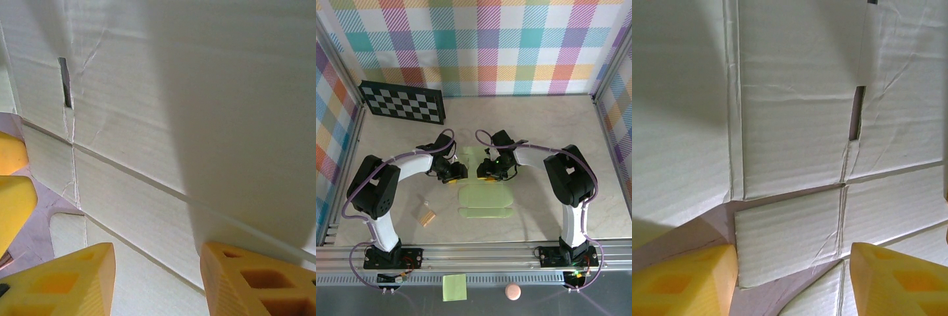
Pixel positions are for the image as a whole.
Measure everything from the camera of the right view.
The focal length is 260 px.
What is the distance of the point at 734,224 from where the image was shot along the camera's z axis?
0.290ft

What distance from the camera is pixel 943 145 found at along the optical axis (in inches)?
4.95

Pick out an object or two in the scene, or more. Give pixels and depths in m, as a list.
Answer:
- short slit (856, 113): 0.096 m
- pale green card (793, 132): 0.087 m

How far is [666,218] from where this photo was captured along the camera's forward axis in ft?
0.253

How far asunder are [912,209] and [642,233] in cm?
12.0

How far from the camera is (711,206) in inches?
3.20

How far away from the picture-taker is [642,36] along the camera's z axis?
6.1 centimetres

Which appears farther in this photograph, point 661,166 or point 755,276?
point 755,276

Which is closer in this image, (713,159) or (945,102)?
(713,159)

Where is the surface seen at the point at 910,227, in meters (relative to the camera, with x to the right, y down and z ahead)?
(0.063, 0.037, 0.135)

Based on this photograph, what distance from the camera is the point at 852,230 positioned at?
0.116 metres

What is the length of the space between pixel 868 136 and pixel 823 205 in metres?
0.033

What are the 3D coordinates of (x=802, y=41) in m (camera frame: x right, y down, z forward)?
(0.004, -0.035, 0.078)

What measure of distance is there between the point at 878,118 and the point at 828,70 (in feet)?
0.100

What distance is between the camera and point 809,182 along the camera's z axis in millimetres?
96

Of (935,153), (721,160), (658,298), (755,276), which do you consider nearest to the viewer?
(658,298)

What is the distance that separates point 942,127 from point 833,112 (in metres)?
0.064

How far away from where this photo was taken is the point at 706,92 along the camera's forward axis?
71mm
